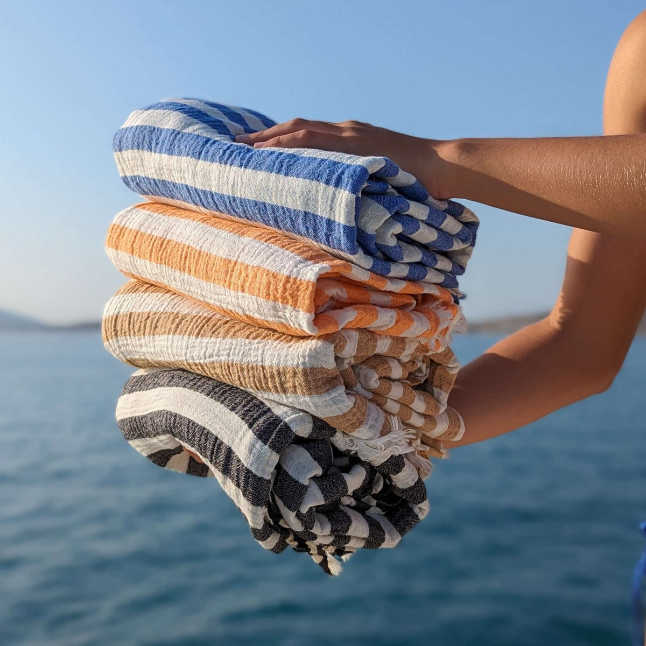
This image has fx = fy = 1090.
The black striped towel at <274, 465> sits 0.884 m from the camera.
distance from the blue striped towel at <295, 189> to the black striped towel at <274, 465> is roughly 0.223 m
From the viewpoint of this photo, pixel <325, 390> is 0.877 m away.
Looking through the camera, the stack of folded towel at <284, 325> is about 0.879 m away.
